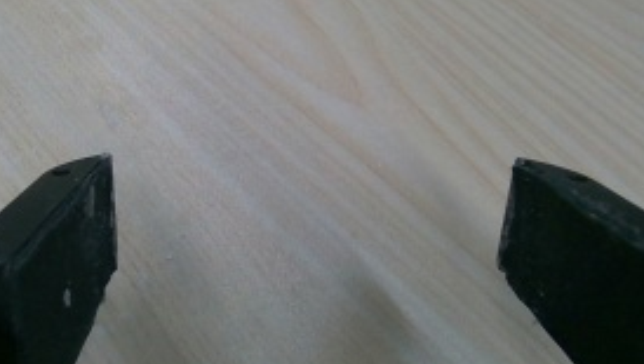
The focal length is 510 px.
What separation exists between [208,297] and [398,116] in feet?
0.24

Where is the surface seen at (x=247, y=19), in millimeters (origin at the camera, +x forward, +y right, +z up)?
(145, -22, 47)

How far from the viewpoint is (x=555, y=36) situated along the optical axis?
0.583 ft

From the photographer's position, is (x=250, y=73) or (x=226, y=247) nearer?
(x=226, y=247)

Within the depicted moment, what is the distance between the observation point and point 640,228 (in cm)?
7.7

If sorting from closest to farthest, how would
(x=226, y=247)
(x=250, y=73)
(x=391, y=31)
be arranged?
(x=226, y=247), (x=250, y=73), (x=391, y=31)

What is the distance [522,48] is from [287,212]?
100 millimetres

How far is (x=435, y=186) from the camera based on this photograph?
0.14 meters

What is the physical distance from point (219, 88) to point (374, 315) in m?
0.07

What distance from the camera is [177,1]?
14.1 cm

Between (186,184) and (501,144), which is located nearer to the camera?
(186,184)

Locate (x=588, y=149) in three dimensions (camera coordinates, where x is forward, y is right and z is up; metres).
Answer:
(0.159, 0.077, 0.010)

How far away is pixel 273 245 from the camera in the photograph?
0.12 m

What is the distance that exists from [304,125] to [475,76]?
0.06m

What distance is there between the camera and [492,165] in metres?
0.15

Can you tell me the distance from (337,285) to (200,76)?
0.210 feet

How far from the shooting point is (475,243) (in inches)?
5.32

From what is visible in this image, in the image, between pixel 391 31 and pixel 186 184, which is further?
pixel 391 31

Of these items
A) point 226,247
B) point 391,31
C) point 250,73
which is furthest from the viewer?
point 391,31

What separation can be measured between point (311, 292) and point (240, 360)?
0.02 meters

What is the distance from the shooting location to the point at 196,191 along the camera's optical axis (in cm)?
11.9

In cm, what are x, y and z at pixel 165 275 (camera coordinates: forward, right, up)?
(10.9, -3.4, -2.0)

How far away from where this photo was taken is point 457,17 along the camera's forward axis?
6.64 inches
